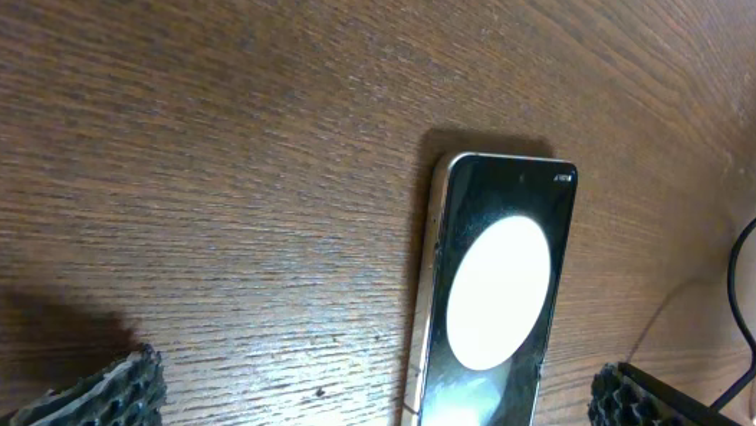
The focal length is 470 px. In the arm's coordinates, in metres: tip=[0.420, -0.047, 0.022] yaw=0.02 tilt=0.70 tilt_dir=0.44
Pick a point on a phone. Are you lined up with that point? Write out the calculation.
Phone: at (503, 196)
Going straight down, the gripper lands at: (298, 325)
Gap right in the picture ~ 0.070 m
Gap up in the picture ~ 0.030 m
Picture right, in the arm's axes = (cos(yaw), sin(yaw)) = (cos(0.02), sin(0.02)) = (1.000, 0.020)
Picture up, in the arm's axes = (-sin(yaw), cos(yaw)) = (-0.020, 1.000)
Move = gap right * picture right + gap up * picture up = 0.070 * (1.000, 0.020) + 0.030 * (-0.020, 1.000) = (0.069, 0.031) m
Target = tip + move = (0.420, -0.047) + (0.069, 0.031) = (0.489, -0.016) m
Length of the move = sqrt(0.069**2 + 0.031**2) = 0.076 m
Lined up (within 0.02 m)? 0.076 >= 0.02, so no
